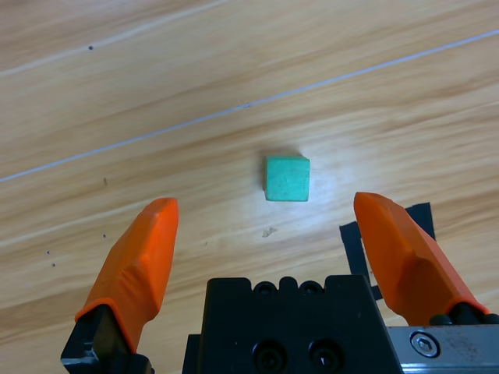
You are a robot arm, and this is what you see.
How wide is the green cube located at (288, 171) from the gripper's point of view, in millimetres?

Around 40 millimetres, I'd say.

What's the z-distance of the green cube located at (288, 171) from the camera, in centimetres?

Estimated at 29 centimetres.

